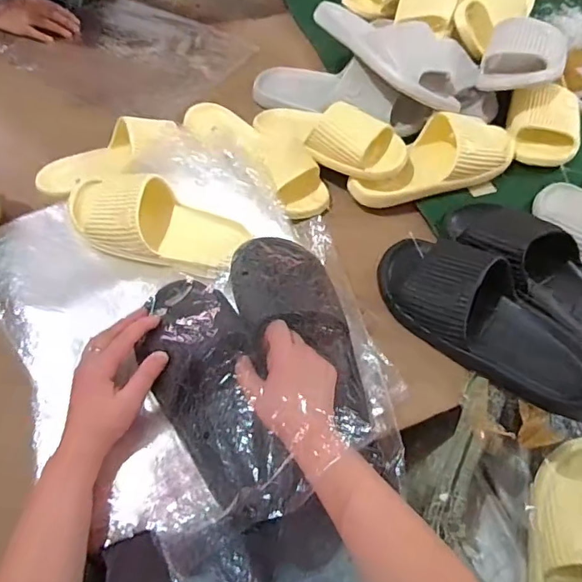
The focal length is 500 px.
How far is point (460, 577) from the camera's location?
0.394 m

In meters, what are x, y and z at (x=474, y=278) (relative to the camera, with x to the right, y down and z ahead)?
(0.204, -0.013, 0.556)

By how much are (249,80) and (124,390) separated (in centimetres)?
60.3

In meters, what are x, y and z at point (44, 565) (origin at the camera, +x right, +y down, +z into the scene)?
(-0.214, 0.238, 0.422)

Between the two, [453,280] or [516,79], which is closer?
[453,280]

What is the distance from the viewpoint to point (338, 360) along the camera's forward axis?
0.523 meters

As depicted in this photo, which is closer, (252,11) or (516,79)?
(516,79)

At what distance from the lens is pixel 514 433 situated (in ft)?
1.716

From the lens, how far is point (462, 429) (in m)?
0.548

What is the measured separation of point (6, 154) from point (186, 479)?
78.2 centimetres

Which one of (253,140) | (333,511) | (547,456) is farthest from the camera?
(253,140)

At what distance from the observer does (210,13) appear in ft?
3.471

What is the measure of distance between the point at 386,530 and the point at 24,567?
1.029 feet

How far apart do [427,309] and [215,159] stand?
341 mm

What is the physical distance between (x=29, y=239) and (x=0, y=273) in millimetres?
54

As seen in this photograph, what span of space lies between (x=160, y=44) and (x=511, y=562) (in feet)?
3.173

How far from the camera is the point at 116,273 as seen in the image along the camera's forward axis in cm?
60.4

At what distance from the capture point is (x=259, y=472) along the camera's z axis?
0.403 meters

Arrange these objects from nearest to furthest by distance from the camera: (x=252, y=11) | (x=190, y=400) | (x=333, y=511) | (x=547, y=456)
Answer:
1. (x=333, y=511)
2. (x=190, y=400)
3. (x=547, y=456)
4. (x=252, y=11)

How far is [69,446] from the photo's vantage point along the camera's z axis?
468 millimetres

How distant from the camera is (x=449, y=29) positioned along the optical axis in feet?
2.707

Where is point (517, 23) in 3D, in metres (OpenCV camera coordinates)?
(0.342, -0.401, 0.778)
